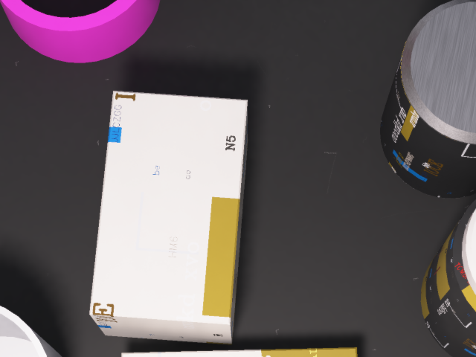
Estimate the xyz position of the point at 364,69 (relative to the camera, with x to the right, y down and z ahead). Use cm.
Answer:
(7.1, -6.1, 71.8)

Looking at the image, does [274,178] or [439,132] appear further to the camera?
[274,178]

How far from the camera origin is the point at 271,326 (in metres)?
0.680

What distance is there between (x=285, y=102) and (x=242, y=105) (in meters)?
0.080

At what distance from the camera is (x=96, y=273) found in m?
0.615

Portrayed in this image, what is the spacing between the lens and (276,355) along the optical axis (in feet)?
2.108

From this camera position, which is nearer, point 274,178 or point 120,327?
point 120,327

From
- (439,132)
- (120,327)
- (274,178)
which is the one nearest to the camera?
(439,132)

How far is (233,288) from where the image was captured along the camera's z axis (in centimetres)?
63.1

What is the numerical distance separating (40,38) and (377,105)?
18.9 cm

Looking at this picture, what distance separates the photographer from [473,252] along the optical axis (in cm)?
55.0

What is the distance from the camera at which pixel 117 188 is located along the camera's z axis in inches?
24.66

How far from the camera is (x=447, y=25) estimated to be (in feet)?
1.990

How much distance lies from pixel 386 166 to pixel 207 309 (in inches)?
5.92

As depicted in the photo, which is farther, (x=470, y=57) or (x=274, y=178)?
(x=274, y=178)

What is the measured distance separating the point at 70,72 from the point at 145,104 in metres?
0.097

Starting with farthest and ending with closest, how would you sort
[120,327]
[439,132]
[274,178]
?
[274,178] → [120,327] → [439,132]

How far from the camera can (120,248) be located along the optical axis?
0.618m

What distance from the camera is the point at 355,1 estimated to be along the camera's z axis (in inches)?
28.68

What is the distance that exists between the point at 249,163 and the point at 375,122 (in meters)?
0.074

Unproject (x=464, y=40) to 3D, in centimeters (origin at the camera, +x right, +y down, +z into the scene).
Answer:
(10.7, -6.5, 60.5)

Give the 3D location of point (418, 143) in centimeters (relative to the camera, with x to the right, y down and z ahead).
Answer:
(8.9, -1.7, 62.9)

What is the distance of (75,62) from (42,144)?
51 millimetres
